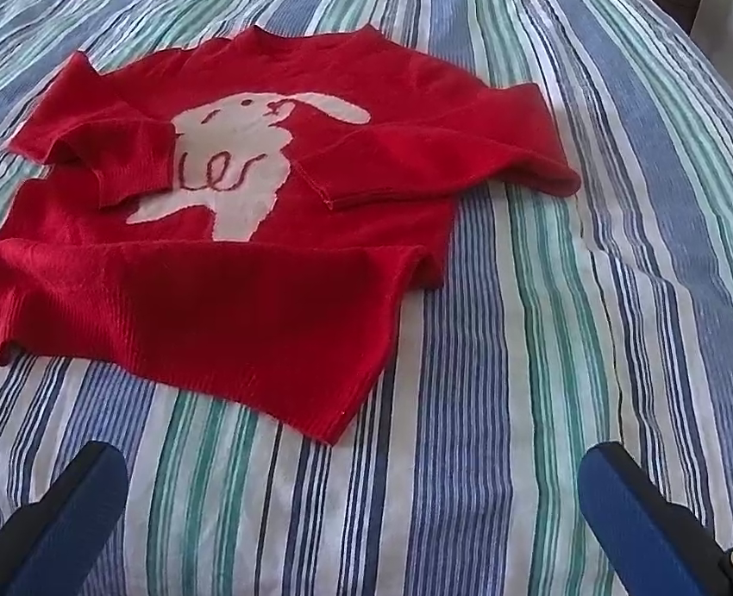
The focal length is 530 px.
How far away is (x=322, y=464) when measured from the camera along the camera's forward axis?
268 mm

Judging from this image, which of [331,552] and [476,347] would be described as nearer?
[331,552]

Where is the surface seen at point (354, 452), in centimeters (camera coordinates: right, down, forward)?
(-0.6, 8.1, 27.3)

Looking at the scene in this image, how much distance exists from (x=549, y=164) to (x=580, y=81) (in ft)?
0.629

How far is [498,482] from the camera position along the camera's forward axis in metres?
0.264

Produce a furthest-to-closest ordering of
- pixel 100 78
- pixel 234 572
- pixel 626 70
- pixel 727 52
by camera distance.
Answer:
pixel 727 52 → pixel 626 70 → pixel 100 78 → pixel 234 572

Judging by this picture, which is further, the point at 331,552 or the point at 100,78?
the point at 100,78

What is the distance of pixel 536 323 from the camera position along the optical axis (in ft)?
1.073

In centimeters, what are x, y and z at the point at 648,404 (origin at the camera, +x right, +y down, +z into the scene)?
(17.5, 6.6, 29.2)

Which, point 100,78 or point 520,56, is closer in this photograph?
point 100,78

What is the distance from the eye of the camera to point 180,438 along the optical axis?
27.0cm

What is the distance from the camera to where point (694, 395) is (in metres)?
0.292

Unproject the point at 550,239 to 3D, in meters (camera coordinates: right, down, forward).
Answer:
(0.136, -0.043, 0.374)

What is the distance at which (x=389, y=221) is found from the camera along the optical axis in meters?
0.364

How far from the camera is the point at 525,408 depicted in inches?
11.43

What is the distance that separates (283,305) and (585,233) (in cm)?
23.3

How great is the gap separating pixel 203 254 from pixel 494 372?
185 millimetres

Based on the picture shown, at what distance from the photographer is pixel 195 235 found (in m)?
0.351

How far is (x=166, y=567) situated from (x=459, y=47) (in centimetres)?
55.4

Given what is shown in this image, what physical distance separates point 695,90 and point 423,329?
0.481 m

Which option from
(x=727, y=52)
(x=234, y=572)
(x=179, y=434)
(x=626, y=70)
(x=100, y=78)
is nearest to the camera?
(x=234, y=572)

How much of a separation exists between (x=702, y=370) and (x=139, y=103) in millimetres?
529

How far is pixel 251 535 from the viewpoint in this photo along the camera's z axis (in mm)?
246
